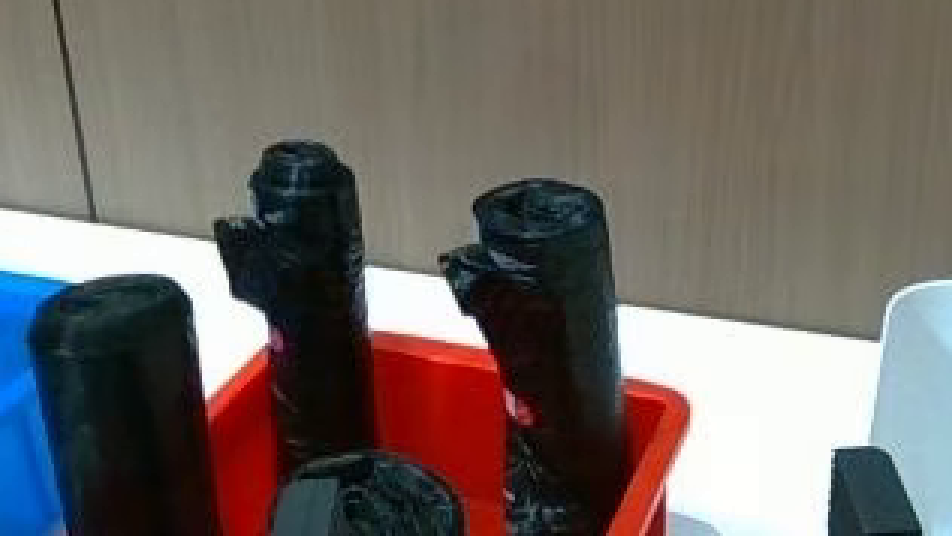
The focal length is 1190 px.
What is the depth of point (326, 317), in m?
0.45
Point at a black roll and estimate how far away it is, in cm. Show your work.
Location: (115, 344)
Edges: (66, 532), (214, 505)
Size in the image = √((214 - 66)² + (532 - 505)²) = 150 px
True size ≈ 4.2 cm
Distance = focal length · true size / size in the image = 1190 · 4.2 / 150 = 33.3 cm
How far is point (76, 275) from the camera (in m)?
0.70
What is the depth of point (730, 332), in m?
0.64
